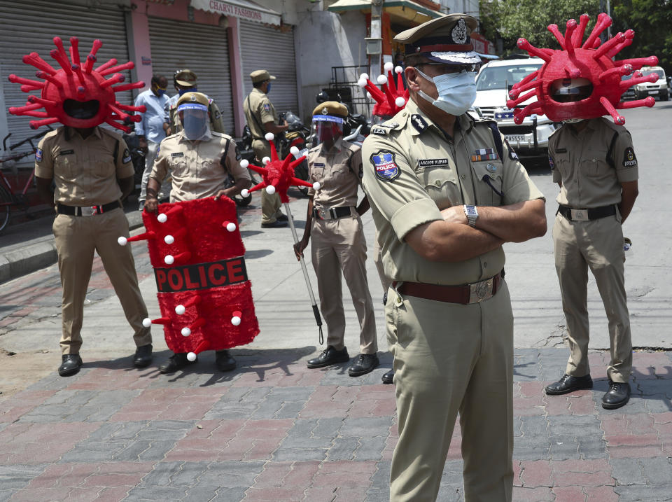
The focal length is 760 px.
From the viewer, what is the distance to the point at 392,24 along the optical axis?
1153 inches

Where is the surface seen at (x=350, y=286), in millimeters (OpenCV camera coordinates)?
(110, 272, 5801)

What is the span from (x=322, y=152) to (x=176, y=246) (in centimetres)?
132

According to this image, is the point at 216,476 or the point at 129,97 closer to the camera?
the point at 216,476

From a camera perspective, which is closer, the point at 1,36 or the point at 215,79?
the point at 1,36

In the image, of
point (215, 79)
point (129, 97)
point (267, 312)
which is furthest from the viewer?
point (215, 79)

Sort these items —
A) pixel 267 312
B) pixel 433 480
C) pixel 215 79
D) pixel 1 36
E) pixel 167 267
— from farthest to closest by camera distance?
pixel 215 79, pixel 1 36, pixel 267 312, pixel 167 267, pixel 433 480

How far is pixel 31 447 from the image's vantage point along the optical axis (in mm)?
4695

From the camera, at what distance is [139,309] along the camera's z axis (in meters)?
6.25

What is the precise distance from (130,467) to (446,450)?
214cm

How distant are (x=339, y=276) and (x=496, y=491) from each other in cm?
307

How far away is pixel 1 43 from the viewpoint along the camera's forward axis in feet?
39.1

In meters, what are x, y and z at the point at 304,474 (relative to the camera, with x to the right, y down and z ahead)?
(-0.17, 1.21, 4.13)

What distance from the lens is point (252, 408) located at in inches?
201

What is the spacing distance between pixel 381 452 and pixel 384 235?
1.79 meters

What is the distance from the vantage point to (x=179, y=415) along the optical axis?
16.6 feet

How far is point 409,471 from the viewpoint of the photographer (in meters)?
2.91

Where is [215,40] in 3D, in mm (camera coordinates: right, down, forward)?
(-3001, -5250, 19000)

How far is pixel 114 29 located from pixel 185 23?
2996 millimetres

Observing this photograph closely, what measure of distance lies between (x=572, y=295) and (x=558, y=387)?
24.1 inches

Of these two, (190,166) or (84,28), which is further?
(84,28)

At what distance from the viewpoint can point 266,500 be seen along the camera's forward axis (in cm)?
388

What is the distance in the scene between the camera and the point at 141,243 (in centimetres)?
1045
